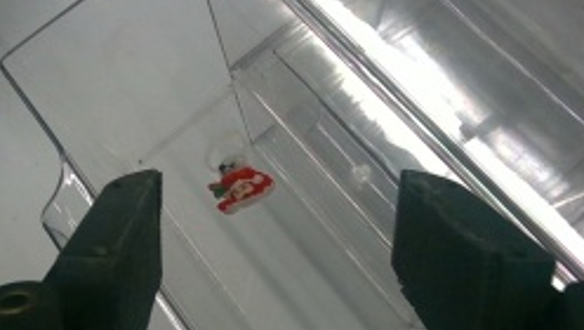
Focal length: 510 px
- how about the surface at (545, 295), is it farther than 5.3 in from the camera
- No
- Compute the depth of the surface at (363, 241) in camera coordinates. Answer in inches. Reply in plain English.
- The surface at (363, 241) sits about 12.8 in away.
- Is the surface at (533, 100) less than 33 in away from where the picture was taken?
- Yes
